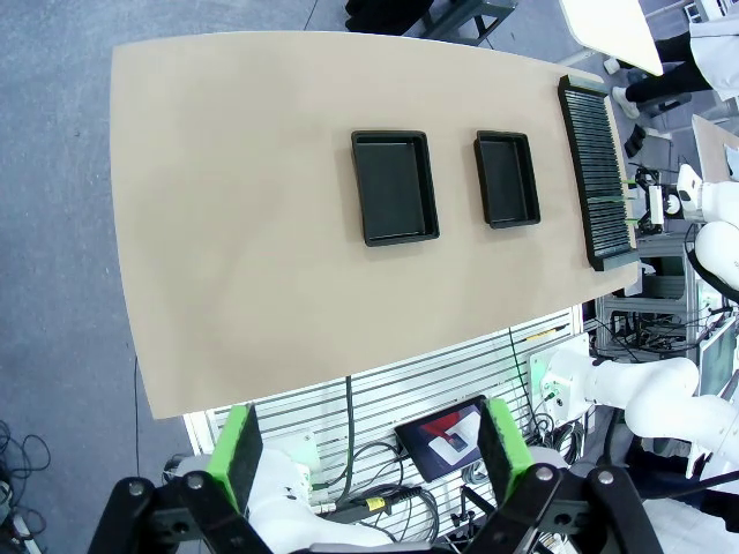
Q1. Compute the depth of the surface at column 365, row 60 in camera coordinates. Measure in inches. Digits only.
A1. 26.4

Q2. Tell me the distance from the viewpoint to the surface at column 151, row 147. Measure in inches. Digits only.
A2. 21.1

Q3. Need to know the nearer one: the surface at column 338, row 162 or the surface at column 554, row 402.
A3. surface at column 338, row 162

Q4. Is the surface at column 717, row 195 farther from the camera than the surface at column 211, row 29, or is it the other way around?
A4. surface at column 211, row 29

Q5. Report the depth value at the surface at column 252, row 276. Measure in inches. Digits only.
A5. 23.9

